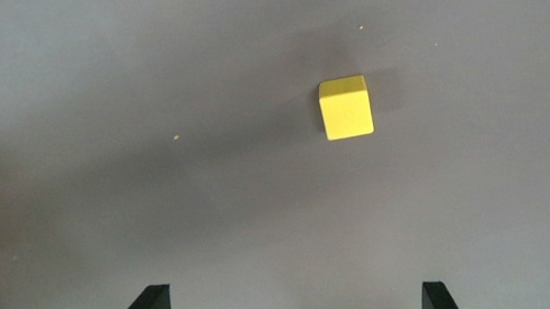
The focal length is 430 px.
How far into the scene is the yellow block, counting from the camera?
432 mm

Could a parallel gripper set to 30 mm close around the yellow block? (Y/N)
N

